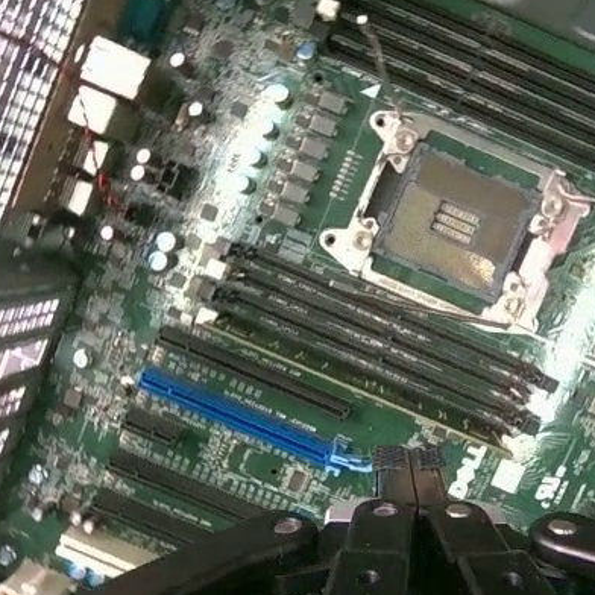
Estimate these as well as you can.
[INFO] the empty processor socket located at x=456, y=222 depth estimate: 26 cm.
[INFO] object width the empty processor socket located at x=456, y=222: 6 cm.
